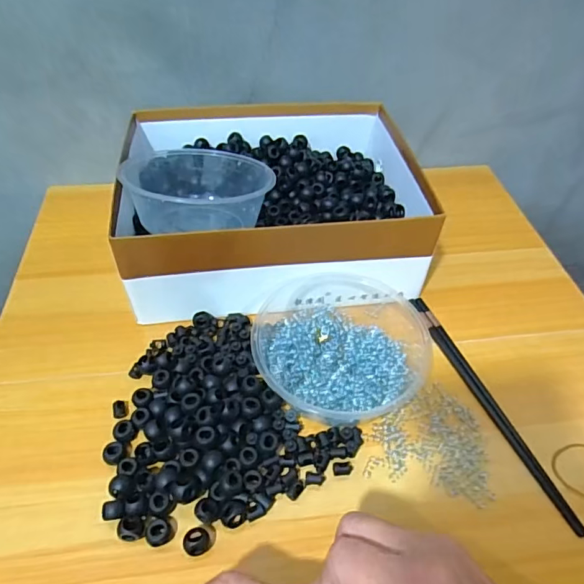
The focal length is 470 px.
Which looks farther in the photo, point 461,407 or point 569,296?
point 569,296

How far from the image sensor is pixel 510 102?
2.030 feet

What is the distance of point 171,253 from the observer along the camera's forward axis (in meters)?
0.41

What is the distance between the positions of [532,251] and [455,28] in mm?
272

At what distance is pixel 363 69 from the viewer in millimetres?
558

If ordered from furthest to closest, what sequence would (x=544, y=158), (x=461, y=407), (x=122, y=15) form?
(x=544, y=158)
(x=122, y=15)
(x=461, y=407)

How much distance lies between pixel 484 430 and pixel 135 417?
0.947ft

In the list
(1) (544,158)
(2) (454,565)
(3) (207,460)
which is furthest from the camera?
(1) (544,158)

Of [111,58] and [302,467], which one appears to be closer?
[302,467]

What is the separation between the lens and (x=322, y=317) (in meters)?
0.44

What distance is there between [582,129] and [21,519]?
0.79 metres

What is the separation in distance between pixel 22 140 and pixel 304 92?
1.122ft

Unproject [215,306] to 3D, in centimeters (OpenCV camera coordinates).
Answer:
(-7.4, 1.4, 45.8)

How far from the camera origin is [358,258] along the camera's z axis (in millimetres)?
449

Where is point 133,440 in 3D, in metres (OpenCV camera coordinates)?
(-0.127, 0.119, 0.379)

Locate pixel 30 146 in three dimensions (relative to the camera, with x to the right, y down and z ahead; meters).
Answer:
(-0.317, -0.176, 0.573)

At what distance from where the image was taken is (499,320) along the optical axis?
48.9 cm

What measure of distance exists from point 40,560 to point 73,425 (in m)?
0.10

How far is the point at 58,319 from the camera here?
46.7 cm

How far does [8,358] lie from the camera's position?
43.1cm

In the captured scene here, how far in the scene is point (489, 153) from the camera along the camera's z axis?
677mm

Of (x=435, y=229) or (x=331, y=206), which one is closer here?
(x=435, y=229)

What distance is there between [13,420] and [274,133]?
402 millimetres
